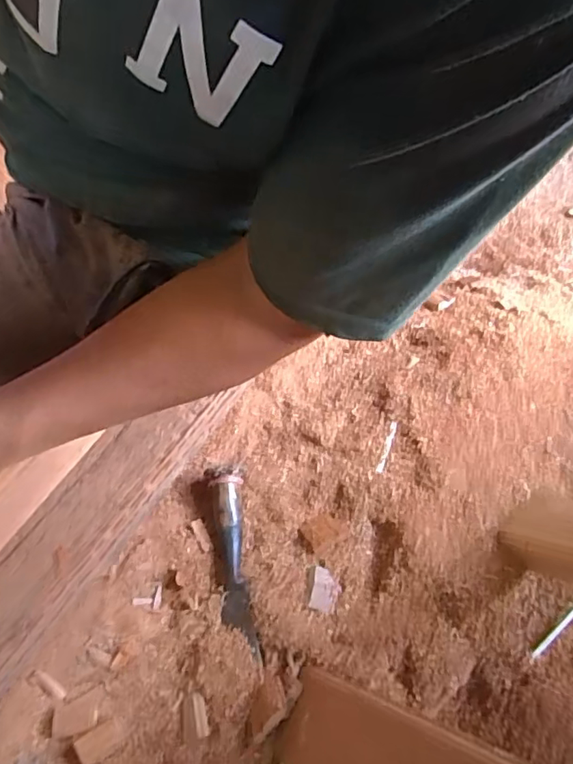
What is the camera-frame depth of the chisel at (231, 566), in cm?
65.4
